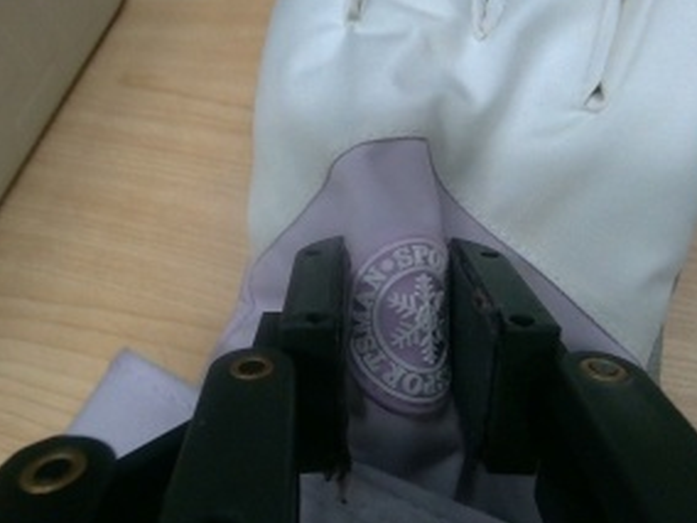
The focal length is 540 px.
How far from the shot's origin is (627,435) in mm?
56

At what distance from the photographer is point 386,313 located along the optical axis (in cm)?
9.3

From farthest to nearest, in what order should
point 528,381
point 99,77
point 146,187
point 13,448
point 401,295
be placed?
point 99,77 → point 146,187 → point 13,448 → point 401,295 → point 528,381

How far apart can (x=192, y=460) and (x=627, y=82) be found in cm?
12.2

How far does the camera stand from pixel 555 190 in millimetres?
124

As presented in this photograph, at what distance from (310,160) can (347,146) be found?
10 millimetres

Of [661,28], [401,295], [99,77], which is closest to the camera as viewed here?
[401,295]

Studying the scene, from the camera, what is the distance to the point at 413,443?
8.9cm

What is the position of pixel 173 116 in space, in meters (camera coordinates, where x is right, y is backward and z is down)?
(-0.072, -0.218, -0.060)

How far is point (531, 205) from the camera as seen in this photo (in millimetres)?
124

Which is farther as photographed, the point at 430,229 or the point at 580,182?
the point at 580,182

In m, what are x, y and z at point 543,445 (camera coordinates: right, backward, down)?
(0.025, -0.070, 0.024)

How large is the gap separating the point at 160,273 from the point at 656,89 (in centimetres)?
15.6

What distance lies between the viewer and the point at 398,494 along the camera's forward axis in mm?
79

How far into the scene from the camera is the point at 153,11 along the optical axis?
0.25 meters

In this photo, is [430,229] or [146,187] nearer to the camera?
[430,229]

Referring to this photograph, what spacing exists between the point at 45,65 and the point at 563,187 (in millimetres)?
208

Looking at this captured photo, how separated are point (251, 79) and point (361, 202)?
14.0cm

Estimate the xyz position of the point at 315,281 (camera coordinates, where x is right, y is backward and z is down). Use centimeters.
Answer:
(-0.5, -8.6, 0.3)

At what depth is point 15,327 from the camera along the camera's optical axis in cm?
18.7

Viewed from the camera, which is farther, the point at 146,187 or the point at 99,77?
the point at 99,77

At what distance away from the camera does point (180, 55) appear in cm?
23.4

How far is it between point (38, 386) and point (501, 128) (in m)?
0.17
